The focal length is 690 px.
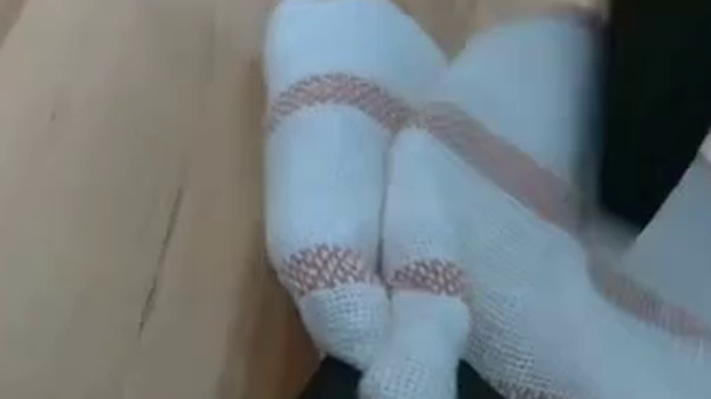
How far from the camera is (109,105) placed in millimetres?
110

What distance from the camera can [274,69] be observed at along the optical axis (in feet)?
0.404

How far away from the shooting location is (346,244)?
0.105 m

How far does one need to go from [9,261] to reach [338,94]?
0.059 m

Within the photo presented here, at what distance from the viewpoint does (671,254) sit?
15.4 cm

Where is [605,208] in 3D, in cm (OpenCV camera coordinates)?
(3.8, 0.2, 10.7)

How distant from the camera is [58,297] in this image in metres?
0.092

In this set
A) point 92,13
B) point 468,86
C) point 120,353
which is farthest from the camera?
point 468,86

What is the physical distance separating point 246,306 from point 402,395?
0.031 m

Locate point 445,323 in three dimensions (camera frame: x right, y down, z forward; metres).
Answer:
(0.013, 0.018, 0.099)

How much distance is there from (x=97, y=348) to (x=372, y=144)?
57mm

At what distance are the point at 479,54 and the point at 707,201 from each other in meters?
0.074

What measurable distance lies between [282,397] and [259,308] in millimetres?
14

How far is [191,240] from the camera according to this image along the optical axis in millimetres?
106

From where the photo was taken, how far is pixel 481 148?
0.438 ft

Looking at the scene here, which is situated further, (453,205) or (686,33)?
(453,205)

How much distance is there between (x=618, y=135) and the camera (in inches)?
4.11

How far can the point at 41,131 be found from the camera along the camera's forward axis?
102mm

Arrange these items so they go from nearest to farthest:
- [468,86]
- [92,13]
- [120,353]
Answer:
1. [120,353]
2. [92,13]
3. [468,86]

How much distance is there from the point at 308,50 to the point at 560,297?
0.065m

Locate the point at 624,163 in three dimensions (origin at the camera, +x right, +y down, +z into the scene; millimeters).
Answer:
(40, -5, 104)

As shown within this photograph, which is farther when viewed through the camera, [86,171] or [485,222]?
[485,222]

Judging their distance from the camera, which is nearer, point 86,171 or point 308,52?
point 86,171
